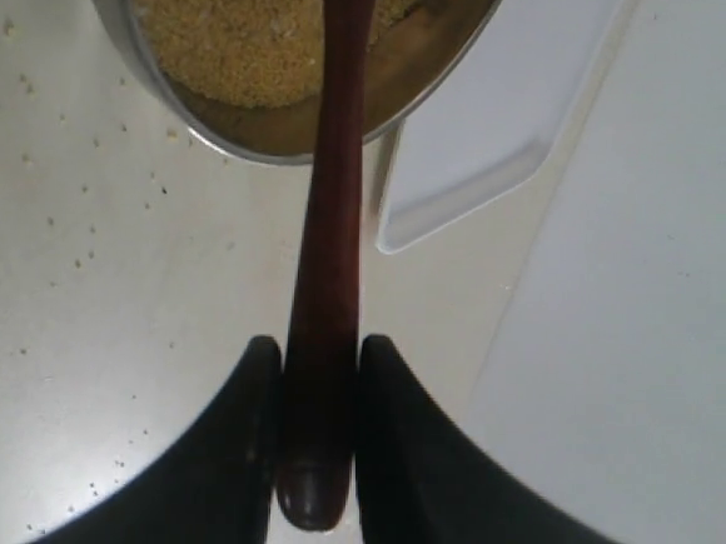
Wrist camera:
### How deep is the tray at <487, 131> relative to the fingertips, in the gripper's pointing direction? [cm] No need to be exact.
Roughly 29 cm ahead of the tips.

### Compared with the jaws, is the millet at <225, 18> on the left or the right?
Easy: left.

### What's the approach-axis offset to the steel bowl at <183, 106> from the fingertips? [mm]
About 35 mm, forward only.

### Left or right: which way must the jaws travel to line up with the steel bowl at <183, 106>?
Left, judging by the image.

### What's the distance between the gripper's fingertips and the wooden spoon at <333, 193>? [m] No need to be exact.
That's about 0.04 m.

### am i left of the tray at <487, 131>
yes

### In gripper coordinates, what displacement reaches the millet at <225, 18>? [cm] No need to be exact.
You'd move 2 cm left, 6 cm up and 6 cm forward.

